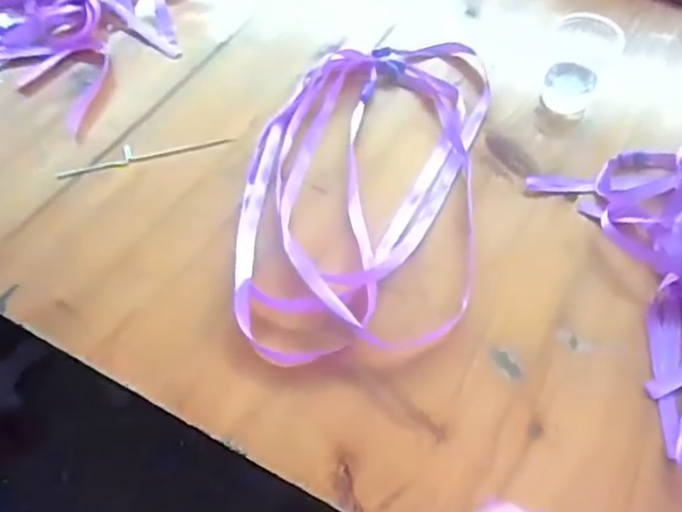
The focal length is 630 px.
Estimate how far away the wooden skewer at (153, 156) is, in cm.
45.1
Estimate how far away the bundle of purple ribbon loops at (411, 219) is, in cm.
43.0
